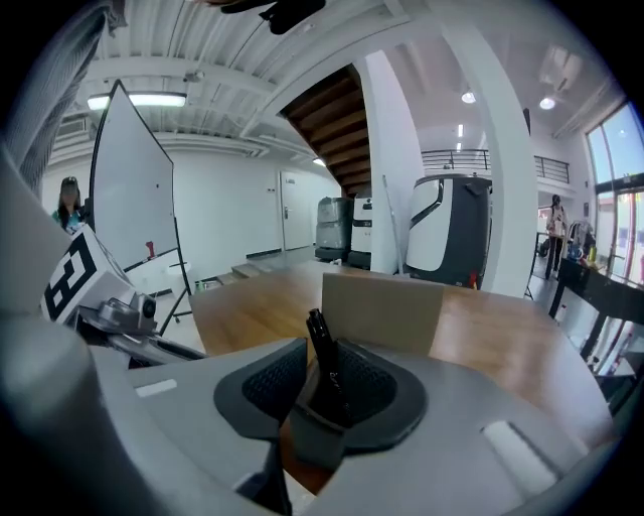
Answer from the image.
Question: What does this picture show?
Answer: It shows a wide-angle view from a gripper at a wooden table in a bright, open indoor space with a whiteboard, stairs and large machines in the background.

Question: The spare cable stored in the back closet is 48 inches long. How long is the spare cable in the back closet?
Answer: The spare cable is 48 inches long.

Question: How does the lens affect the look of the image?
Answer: The wide-angle lens bends straight lines and leaves dark, rounded corners.

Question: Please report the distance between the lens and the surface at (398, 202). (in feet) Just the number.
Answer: 3.7

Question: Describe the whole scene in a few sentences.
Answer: A gripper with dark pads is held over a wooden table, with dark, slender items between the pads and a brown box-like object just beyond them. Behind the table is a large white room with a whiteboard on a stand, a wooden staircase, white columns and some big grey and white machines. One person is partly visible by the whiteboard, and another figure is near the tall windows on the right.

